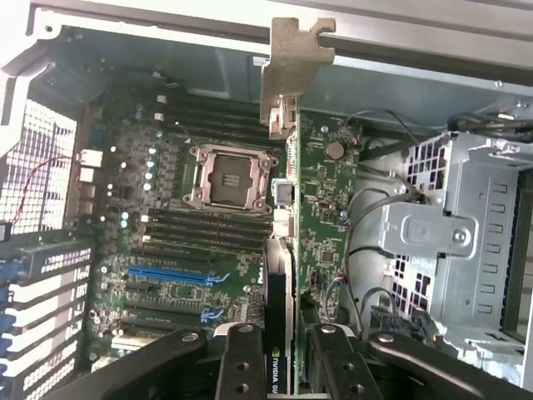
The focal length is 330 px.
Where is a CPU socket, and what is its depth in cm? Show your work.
Pixel: (230, 174)
Edge pixels: (226, 211), (235, 147)
Span in pixels = sqrt((235 - 226)^2 + (211 - 147)^2) = 65 px
True span ≈ 7.4 cm
Depth = focal length * true span / span in pixels = 330 * 7.4 / 65 = 37.6 cm
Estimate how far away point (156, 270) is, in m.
0.369
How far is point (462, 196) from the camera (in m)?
0.303
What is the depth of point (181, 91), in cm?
37.2
